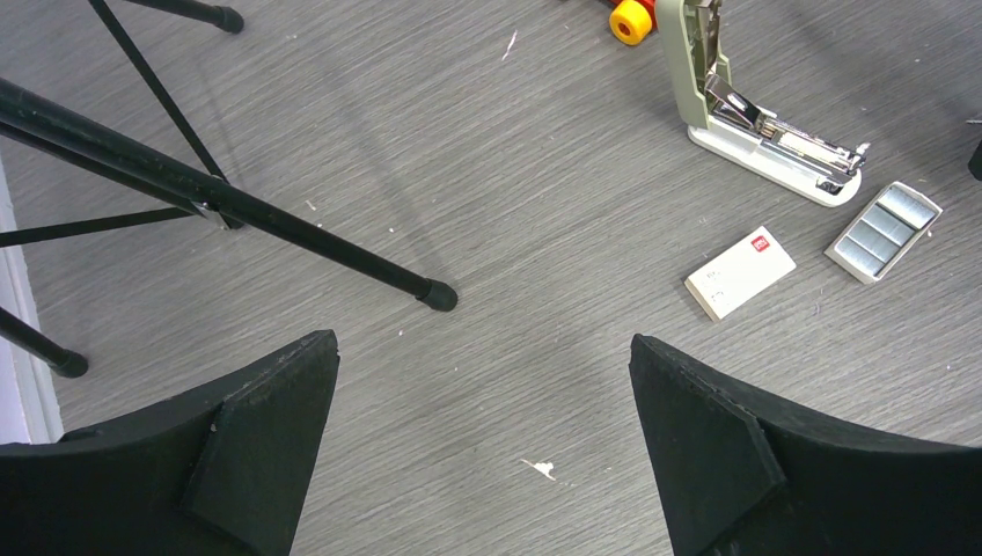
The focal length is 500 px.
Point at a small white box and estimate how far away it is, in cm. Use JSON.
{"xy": [752, 265], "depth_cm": 29.3}
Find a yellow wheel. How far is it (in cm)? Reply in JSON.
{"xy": [625, 26], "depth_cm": 33.4}
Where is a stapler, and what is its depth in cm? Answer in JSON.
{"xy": [734, 126], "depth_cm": 29.7}
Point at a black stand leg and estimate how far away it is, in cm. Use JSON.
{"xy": [70, 365], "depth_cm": 36.3}
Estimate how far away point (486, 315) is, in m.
0.332
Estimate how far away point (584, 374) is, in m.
0.315
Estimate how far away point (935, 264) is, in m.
0.291
